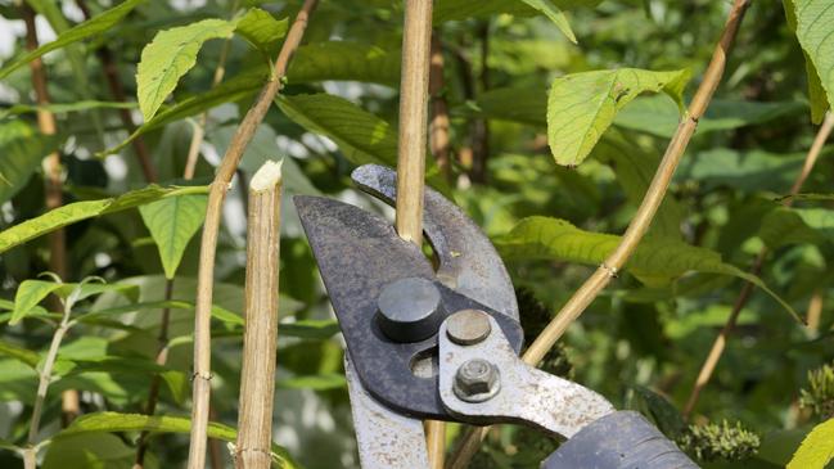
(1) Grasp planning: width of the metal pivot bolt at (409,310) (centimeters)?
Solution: I'd say 2.3 cm.
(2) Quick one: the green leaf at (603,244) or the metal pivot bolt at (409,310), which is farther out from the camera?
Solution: Looks like the green leaf.
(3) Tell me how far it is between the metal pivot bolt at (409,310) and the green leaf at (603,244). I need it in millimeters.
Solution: It comes to 151 mm.
